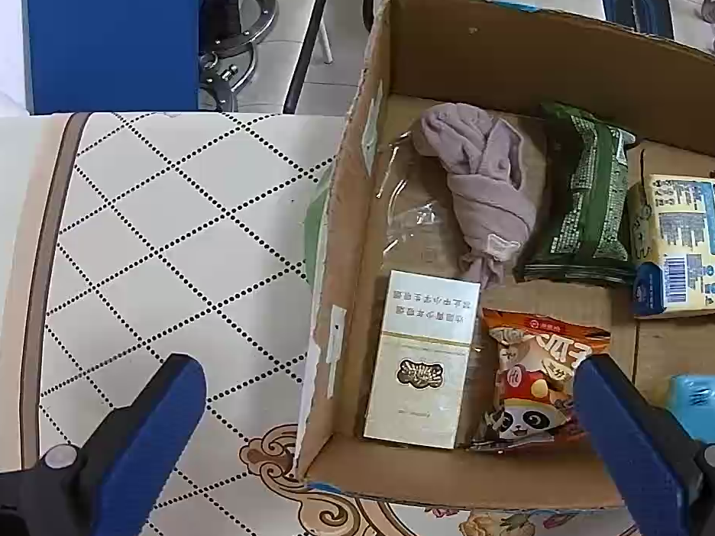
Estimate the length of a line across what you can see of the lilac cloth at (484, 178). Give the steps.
Real size ≈ 10.1 cm
Opposite edges: (454, 103), (516, 258)
Size in pixels = √((516 - 454)² + (258 - 103)²) = 167 px
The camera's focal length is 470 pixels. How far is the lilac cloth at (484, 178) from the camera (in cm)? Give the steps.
Depth = focal length × real size / size in pixels = 470 × 10.1 / 167 = 28.4 cm
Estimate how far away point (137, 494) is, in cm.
7.1
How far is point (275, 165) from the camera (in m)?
0.328
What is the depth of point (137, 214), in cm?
31.9
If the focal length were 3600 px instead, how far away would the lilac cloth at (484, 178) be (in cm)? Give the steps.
Depth = focal length × real size / size in pixels = 3600 × 10.1 / 167 = 217.7 cm
